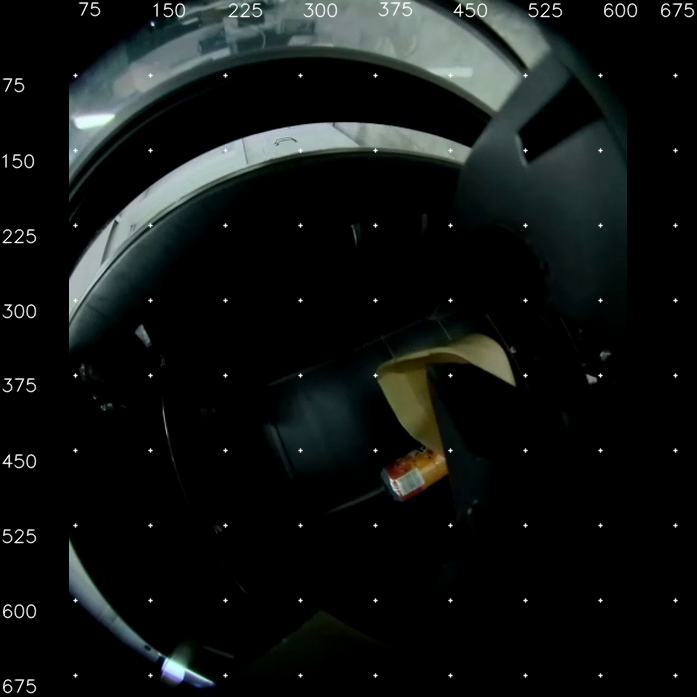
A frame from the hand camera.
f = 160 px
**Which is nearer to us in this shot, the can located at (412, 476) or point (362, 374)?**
The can located at (412, 476)

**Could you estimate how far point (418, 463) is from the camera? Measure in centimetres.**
19.0 cm

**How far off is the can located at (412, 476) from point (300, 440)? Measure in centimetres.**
19.4 cm

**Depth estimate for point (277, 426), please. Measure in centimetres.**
27.0 cm

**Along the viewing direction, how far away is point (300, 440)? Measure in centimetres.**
26.7 cm

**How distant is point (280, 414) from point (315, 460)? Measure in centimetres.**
10.5 cm

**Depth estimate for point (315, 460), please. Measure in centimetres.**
25.8 cm

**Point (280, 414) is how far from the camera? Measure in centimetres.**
27.8 cm

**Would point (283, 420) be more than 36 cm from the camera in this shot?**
No

